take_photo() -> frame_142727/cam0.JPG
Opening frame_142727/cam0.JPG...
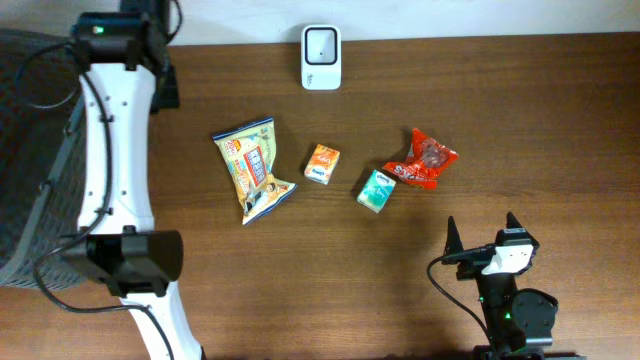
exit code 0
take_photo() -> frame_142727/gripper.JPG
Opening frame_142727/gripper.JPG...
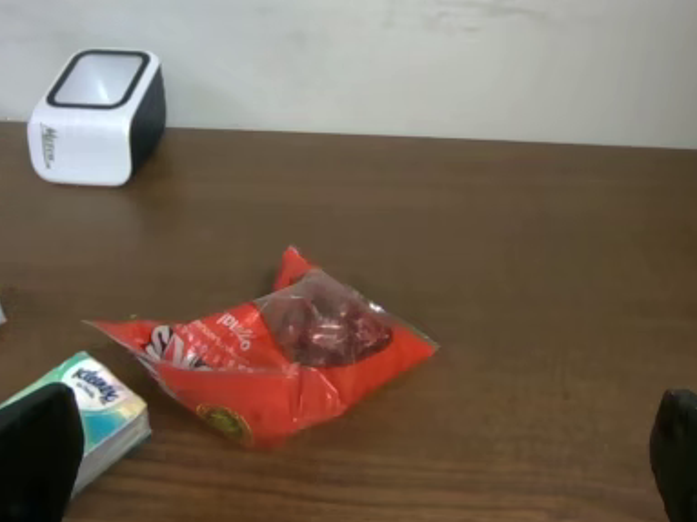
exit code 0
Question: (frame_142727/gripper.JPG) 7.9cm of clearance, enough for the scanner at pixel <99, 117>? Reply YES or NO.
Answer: NO

